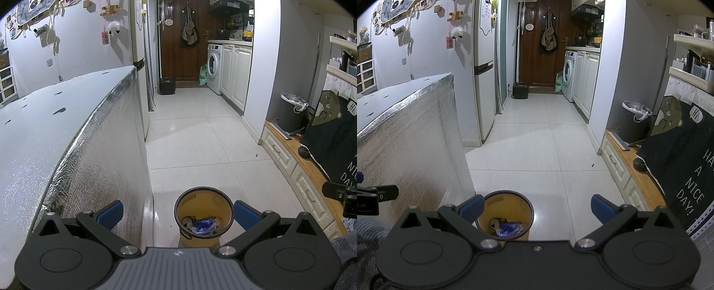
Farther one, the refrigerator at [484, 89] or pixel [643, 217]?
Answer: refrigerator at [484, 89]
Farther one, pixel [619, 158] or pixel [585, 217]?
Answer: pixel [619, 158]
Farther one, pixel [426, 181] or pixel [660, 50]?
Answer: pixel [660, 50]
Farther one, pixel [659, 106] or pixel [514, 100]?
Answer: pixel [514, 100]
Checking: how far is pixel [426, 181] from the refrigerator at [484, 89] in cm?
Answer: 110.3
